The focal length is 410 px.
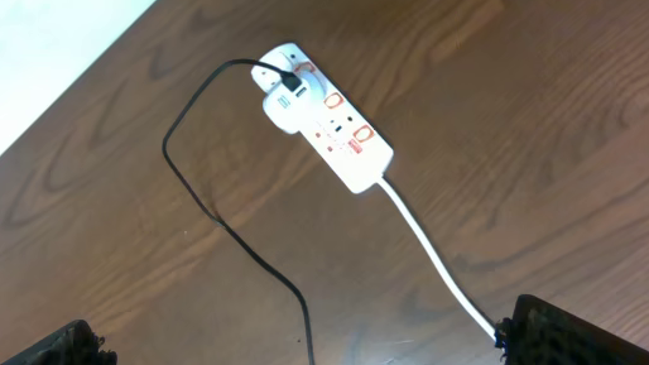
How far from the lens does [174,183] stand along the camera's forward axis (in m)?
0.54

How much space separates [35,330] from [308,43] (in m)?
0.56

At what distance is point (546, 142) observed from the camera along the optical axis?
0.45 meters

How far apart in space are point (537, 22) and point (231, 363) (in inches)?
20.76

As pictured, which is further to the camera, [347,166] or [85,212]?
[85,212]

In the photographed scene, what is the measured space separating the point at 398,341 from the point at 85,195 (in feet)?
1.55

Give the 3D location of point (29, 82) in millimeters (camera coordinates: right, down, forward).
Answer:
(-419, -142, 548)

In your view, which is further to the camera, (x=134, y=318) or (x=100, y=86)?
(x=100, y=86)

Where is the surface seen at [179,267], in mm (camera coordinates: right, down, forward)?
(-190, 111, 522)

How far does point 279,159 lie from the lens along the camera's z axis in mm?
513

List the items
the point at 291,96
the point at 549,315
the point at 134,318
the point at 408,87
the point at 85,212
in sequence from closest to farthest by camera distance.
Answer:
the point at 549,315
the point at 291,96
the point at 408,87
the point at 134,318
the point at 85,212

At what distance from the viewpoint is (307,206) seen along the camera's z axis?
0.50 m

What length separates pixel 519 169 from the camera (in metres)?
0.45

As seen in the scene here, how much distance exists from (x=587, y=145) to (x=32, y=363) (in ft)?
1.64

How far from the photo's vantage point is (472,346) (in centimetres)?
43.8

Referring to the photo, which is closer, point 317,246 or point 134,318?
point 317,246

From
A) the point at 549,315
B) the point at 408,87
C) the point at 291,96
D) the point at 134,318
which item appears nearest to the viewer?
the point at 549,315

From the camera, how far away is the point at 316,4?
53.2 centimetres

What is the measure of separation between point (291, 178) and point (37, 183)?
410 mm

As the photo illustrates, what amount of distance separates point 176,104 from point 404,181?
326mm

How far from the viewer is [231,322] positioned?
497 millimetres

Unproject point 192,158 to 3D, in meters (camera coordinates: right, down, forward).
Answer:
(-0.178, -0.032, 0.540)

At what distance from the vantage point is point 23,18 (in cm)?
47.4
